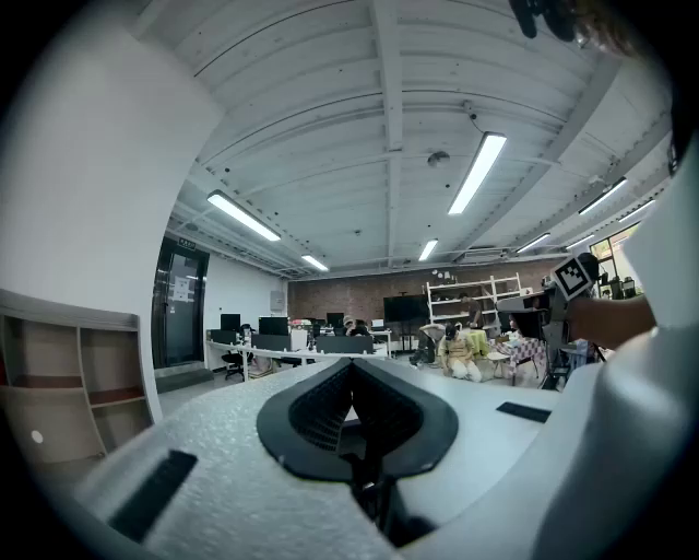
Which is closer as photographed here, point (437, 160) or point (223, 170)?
point (437, 160)

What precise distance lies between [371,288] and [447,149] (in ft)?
13.370

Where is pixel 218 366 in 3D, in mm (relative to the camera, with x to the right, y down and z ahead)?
(-2936, 2017, 2867)

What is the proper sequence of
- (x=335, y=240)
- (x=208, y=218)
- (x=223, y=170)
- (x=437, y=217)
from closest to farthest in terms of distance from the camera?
(x=223, y=170) → (x=208, y=218) → (x=437, y=217) → (x=335, y=240)

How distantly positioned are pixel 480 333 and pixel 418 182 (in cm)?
298.8

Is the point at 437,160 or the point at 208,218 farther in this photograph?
the point at 208,218

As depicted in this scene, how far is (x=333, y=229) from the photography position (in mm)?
3079

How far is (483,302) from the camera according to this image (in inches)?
164.54

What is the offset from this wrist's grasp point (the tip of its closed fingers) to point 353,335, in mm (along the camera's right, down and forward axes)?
(46, 894, 2495)

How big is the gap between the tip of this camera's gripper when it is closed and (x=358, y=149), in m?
1.873

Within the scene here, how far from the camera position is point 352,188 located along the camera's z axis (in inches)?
78.97

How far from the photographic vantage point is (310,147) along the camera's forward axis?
4.452 ft

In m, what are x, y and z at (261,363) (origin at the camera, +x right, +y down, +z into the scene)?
(-1.646, 1.614, 2.665)

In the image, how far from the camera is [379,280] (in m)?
5.035

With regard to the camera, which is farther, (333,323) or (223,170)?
(333,323)

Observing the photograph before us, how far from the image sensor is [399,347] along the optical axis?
177.81 inches

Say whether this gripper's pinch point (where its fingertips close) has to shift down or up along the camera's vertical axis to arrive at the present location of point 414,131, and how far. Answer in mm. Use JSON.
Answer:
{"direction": "up", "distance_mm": 1403}

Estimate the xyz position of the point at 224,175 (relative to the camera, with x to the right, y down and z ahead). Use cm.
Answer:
(-147.8, -119.7, 148.9)

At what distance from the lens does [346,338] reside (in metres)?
2.193

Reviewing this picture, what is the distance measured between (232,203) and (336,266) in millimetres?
3720

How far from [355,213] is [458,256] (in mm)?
3736

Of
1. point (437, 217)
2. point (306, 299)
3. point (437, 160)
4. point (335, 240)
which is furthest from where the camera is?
point (306, 299)

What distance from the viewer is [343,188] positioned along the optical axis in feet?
6.559

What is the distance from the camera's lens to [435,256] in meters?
4.601

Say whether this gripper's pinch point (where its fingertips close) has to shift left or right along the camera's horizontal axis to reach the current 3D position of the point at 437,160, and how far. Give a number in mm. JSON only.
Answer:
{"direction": "right", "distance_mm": 728}

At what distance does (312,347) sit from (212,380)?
2313 millimetres

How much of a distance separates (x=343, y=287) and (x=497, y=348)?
4176 mm
